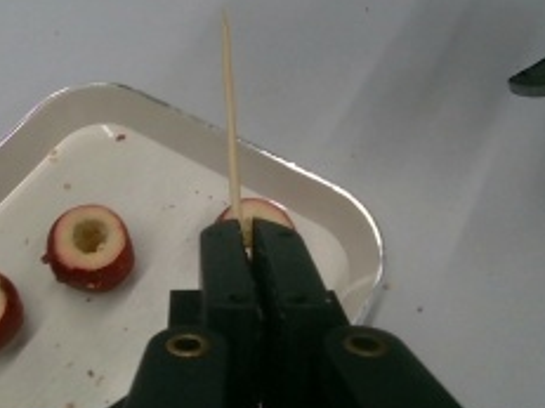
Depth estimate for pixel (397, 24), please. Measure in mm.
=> 277 mm
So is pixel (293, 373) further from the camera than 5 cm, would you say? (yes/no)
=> Yes
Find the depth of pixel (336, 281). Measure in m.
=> 0.190 m
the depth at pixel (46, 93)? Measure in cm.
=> 23.2 cm
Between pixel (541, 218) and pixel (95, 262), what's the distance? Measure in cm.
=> 17.1 cm
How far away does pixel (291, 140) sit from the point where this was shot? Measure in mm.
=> 229 mm
